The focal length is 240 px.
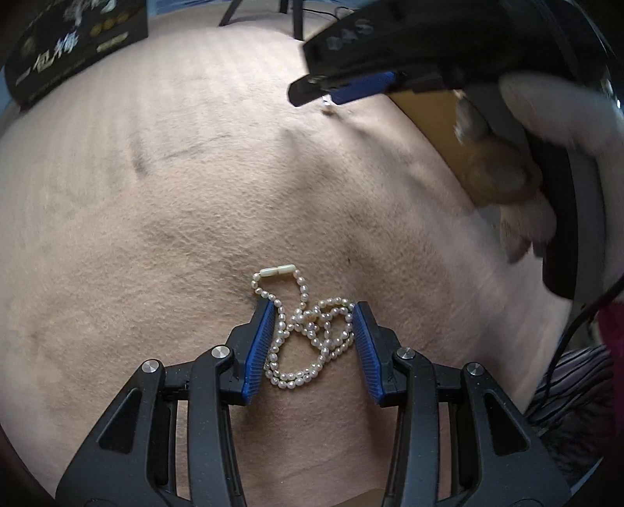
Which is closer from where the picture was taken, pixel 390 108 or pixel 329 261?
pixel 329 261

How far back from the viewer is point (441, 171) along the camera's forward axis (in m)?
0.189

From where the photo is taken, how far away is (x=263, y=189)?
0.138m

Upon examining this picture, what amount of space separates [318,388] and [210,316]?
67 mm

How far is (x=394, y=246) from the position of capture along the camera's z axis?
14.8cm

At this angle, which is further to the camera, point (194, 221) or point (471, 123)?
point (194, 221)

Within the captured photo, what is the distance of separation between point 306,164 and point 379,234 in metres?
0.065

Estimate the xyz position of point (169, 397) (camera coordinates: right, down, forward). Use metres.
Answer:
(-0.051, 0.054, 0.061)

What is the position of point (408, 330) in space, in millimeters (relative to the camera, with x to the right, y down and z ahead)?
(59, 52, 133)

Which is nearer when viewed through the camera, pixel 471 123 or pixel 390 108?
pixel 471 123

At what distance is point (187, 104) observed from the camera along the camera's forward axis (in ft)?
0.482

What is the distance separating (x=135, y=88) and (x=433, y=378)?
292mm

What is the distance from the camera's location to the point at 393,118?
0.641 ft

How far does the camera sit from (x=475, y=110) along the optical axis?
0.237ft

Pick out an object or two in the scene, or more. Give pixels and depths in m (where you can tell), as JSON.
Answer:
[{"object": "beige cloth", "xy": [155, 234], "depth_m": 0.113}, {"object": "white pearl necklace", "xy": [307, 335]}]

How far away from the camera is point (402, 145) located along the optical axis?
7.26 inches

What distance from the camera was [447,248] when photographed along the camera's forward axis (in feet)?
0.529

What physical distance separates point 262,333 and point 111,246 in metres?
0.103
